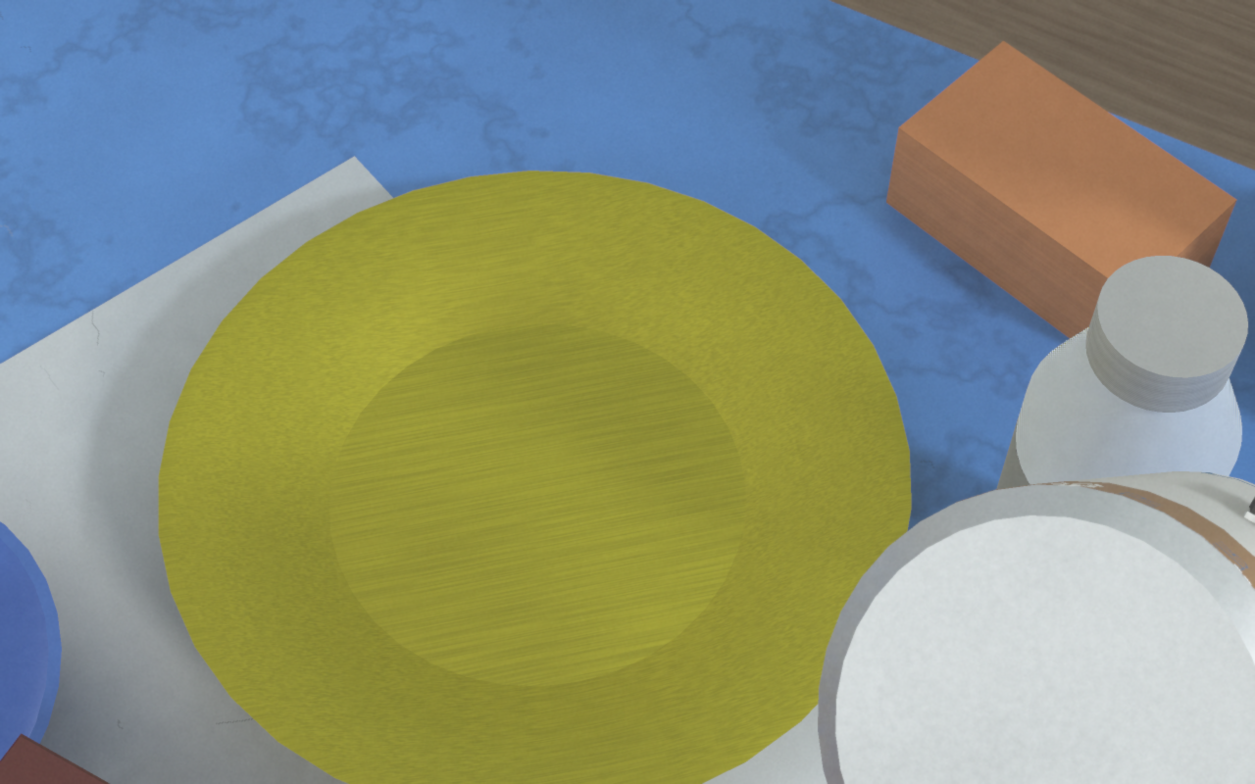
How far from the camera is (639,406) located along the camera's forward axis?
54.2 cm

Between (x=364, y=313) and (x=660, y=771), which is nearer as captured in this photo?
(x=660, y=771)

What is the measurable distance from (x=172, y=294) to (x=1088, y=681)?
14.19 inches

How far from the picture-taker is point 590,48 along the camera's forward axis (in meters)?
0.617

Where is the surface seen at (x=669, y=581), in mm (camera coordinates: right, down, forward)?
(11, 48, 514)

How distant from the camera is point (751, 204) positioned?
1.919 ft

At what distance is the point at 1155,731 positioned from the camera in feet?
0.863

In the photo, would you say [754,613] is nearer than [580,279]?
Yes

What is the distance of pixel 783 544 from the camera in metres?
0.514

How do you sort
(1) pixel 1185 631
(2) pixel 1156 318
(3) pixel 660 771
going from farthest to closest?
(3) pixel 660 771 → (2) pixel 1156 318 → (1) pixel 1185 631

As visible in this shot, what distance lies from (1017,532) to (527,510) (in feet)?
0.873

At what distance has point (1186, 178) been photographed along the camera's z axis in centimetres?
54.7

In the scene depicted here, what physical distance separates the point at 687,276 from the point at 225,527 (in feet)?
0.464

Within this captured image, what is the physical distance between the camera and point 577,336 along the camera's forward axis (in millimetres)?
554

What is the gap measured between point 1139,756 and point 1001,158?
31.0 centimetres

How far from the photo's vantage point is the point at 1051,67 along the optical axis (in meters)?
1.496

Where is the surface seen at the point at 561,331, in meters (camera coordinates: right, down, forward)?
(-0.018, -0.016, 0.555)
